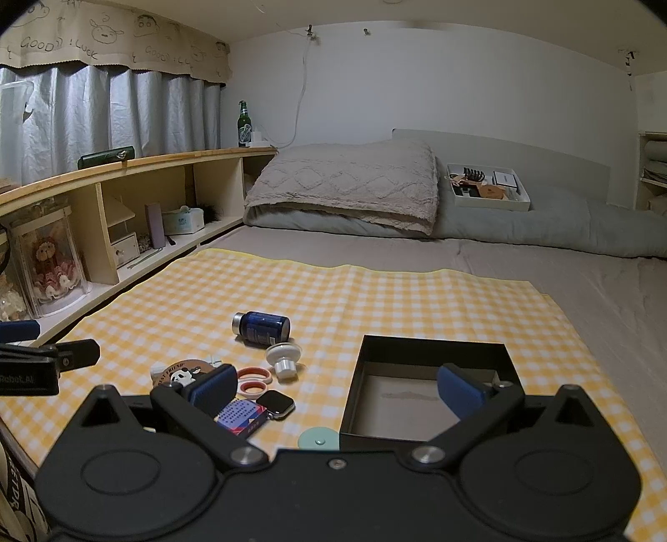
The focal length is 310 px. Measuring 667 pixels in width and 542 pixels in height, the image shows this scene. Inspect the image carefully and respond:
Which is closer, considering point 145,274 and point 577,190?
point 145,274

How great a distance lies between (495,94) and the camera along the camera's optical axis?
3.614 ft

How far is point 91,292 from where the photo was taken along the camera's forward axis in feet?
1.82

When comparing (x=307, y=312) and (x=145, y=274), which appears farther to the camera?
(x=145, y=274)

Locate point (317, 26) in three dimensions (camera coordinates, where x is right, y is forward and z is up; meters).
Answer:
(-0.114, 1.092, 1.240)

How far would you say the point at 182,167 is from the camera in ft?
3.55

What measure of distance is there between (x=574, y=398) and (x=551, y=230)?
1.22 metres

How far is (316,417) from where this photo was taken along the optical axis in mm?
360

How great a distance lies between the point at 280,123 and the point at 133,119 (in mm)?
718

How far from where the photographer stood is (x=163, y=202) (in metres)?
1.01

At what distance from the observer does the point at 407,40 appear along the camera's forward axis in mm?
1070

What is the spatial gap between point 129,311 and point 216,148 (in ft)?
3.75

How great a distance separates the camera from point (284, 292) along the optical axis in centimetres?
68.9

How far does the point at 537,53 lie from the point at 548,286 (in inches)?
47.76

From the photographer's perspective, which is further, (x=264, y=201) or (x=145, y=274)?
(x=264, y=201)

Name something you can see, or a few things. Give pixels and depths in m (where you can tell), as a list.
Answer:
- open black box [434, 388]
- smartwatch [275, 403]: 0.367 m
- mint round disc [318, 439]: 0.312 m

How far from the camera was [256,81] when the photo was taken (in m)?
1.25

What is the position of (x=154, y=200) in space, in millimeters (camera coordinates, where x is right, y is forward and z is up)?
(-684, 955, 310)
